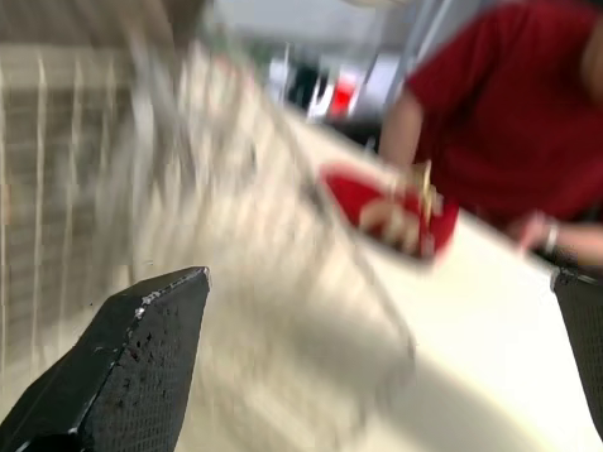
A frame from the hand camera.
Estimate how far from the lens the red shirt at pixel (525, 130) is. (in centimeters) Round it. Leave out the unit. 88
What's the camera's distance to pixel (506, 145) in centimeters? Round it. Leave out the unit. 91
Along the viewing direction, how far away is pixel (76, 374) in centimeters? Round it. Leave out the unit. 6
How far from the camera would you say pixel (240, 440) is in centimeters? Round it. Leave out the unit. 27
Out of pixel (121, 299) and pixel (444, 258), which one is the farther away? pixel (444, 258)
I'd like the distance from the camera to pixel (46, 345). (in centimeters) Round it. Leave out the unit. 26
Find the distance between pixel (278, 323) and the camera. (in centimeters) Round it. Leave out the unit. 35
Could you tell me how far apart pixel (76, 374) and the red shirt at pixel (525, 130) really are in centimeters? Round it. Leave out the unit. 94
